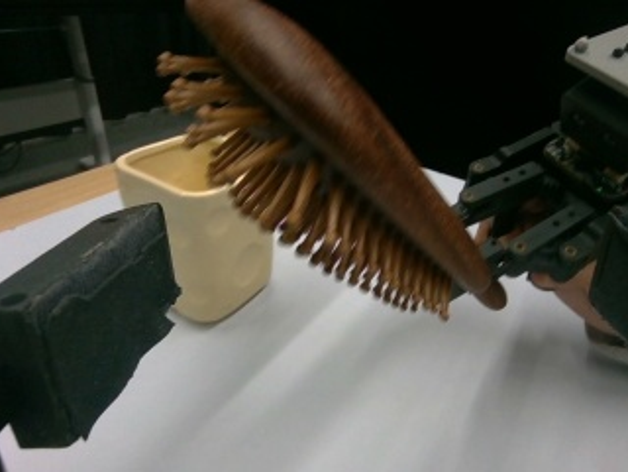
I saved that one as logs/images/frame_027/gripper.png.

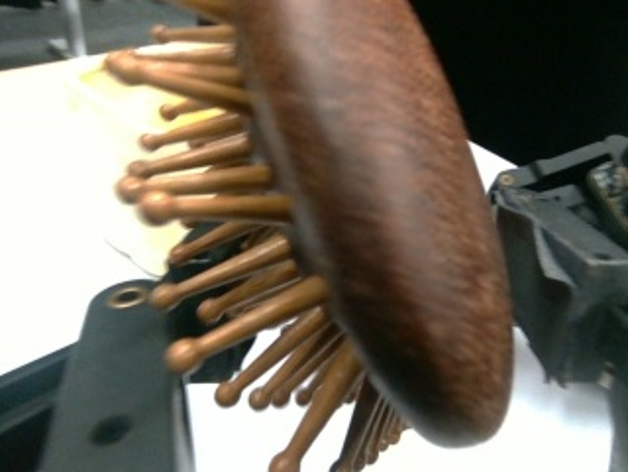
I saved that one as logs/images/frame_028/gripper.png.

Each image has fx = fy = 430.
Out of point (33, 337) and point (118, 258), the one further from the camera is point (118, 258).
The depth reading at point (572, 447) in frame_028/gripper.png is 24.6 cm.
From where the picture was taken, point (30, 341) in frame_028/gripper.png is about 23.7 cm away.
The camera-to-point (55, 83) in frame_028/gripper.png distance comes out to 43.9 cm.
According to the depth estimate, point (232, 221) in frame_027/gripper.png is 27.9 cm from the camera.
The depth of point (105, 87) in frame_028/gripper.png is 24.5 cm.
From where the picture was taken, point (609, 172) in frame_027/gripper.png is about 19.7 cm away.
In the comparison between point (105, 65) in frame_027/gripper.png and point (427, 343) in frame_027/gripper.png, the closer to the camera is point (427, 343) in frame_027/gripper.png.
